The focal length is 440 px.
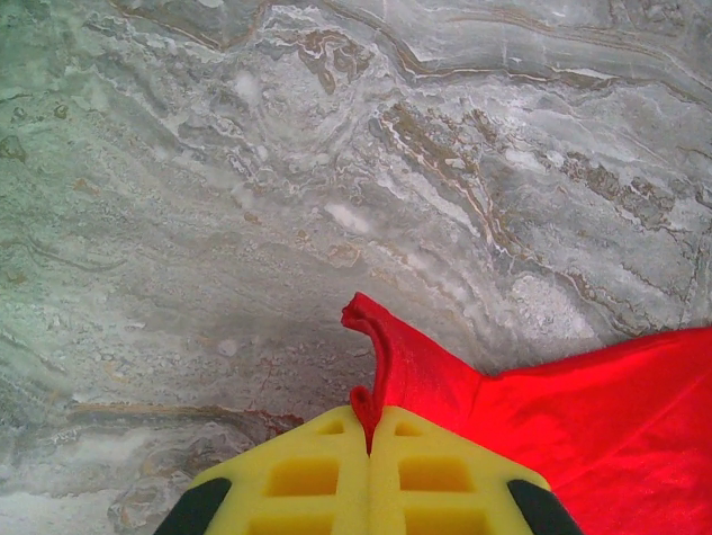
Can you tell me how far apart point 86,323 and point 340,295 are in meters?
0.150

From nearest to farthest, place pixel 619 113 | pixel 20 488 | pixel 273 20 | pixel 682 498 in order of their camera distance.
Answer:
pixel 20 488 < pixel 273 20 < pixel 682 498 < pixel 619 113

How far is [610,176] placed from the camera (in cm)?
37.2

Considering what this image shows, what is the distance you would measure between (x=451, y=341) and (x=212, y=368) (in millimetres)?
160

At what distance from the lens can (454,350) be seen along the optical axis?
1.015ft

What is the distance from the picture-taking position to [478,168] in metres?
0.337

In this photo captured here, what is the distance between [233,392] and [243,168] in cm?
14.1

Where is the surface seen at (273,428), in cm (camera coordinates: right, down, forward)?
(-5.0, 9.8, 27.0)

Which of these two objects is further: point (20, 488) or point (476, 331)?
point (476, 331)

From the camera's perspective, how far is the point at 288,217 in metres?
0.291

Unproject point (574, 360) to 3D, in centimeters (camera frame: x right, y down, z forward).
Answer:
(16.4, 7.0, 32.7)

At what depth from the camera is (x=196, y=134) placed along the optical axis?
11.13 inches

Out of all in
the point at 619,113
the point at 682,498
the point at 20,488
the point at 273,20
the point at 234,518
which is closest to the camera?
the point at 234,518

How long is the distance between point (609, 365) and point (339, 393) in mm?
206

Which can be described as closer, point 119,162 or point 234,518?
point 234,518

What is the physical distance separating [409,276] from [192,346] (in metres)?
0.148

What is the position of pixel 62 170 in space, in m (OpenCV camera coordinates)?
(-0.172, -0.057, 0.259)

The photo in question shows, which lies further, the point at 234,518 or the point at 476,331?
the point at 476,331

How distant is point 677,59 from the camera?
0.416 m

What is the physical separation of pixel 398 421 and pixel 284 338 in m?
0.205

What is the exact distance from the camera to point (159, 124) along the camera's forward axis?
277 mm

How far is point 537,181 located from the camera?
350mm

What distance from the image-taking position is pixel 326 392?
281 millimetres
